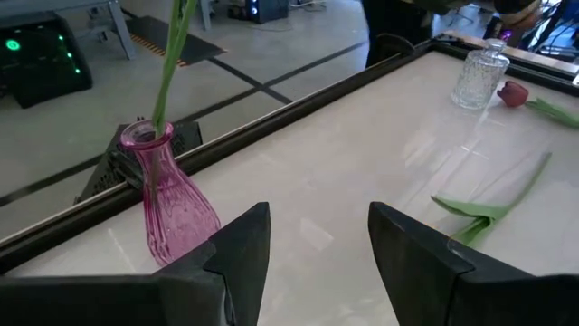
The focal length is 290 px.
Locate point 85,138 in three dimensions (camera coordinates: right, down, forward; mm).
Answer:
(-1250, -167, 1752)

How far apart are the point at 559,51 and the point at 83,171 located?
340.0cm

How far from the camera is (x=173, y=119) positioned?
1906 mm

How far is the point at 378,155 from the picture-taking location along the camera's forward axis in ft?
1.38

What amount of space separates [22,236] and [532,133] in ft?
2.27

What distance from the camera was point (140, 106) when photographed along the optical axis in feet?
6.63

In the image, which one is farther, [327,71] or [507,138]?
[327,71]

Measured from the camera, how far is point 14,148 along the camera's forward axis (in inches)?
65.71

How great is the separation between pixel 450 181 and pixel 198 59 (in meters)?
2.62

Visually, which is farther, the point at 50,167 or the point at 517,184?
the point at 50,167

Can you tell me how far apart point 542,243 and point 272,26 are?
132.08 inches

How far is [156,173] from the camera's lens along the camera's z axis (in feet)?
0.74

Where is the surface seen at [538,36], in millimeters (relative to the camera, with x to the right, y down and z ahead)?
(1933, -1013, 2277)

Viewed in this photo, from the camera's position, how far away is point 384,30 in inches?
26.56

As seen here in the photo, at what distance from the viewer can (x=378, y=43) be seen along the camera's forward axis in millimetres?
669

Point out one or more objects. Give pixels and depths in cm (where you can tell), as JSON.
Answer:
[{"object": "flower stem", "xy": [172, 54]}, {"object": "pink vase", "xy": [170, 204], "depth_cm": 24.5}]

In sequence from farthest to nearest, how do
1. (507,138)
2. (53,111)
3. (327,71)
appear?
(327,71) > (53,111) > (507,138)

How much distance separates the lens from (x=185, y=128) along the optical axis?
2.943 ft
